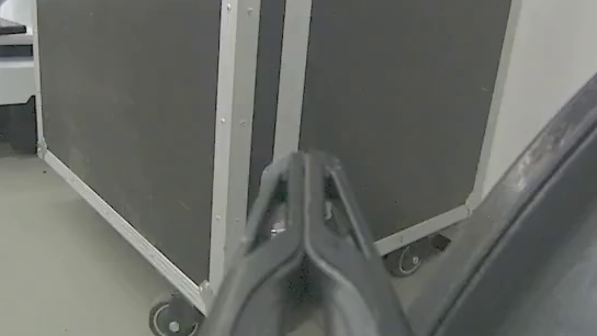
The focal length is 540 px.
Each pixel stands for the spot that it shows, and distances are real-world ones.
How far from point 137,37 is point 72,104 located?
32.4cm

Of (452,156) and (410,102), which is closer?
(410,102)

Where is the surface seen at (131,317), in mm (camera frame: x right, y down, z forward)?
(-315, 281, 1036)

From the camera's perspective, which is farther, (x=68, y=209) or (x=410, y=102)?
(x=68, y=209)

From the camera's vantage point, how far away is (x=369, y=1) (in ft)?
2.508

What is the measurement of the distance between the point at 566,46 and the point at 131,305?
0.983 m

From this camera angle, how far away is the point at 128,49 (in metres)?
0.834

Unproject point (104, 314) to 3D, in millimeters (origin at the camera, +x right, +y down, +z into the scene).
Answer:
(-367, 277, 1043)

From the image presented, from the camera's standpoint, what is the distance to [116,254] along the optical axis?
1235mm

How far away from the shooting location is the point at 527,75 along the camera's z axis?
1.087 metres

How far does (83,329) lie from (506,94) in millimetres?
956

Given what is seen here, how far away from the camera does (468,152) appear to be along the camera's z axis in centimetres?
113.5

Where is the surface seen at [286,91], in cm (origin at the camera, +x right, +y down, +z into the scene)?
(-1.7, -10.3, 72.5)

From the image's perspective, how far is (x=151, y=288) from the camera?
1.130m

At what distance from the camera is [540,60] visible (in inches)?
41.69

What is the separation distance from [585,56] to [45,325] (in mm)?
1111

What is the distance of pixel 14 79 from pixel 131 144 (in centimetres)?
88.4

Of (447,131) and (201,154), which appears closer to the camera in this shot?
(201,154)

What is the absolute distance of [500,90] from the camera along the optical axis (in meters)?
1.130

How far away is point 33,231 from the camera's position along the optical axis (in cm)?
130.8

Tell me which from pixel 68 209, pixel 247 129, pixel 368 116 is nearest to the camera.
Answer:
pixel 247 129

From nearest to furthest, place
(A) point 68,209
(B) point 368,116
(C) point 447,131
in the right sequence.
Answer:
(B) point 368,116 < (C) point 447,131 < (A) point 68,209

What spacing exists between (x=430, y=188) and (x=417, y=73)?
10.94 inches
